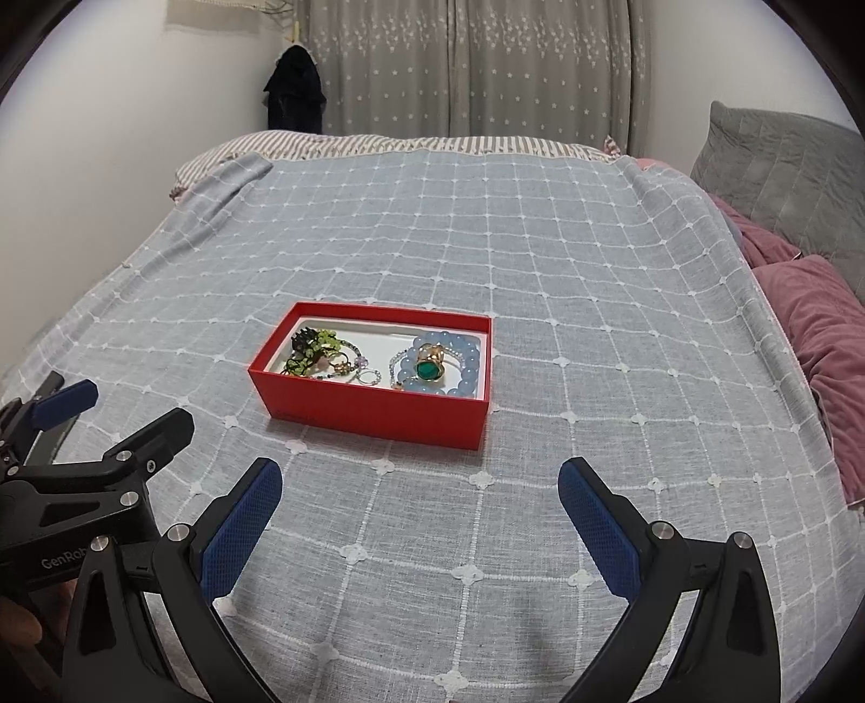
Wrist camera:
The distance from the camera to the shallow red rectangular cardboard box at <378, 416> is 23 centimetres.
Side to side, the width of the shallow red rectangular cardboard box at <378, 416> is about 11 centimetres.
